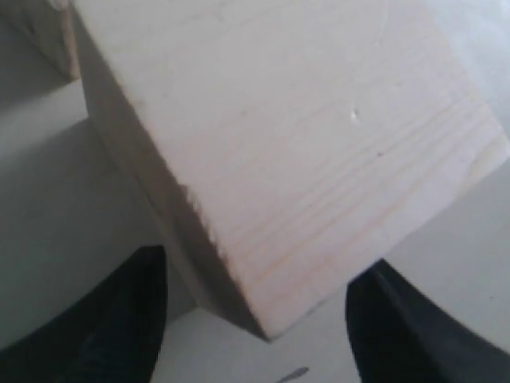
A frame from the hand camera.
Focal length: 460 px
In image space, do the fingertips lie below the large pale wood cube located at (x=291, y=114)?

yes

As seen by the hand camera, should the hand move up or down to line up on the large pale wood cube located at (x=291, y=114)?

up

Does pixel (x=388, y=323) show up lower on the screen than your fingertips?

yes

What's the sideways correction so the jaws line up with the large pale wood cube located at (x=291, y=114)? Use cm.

right by 0.5 cm

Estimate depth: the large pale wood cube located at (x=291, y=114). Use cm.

around 9.4 cm

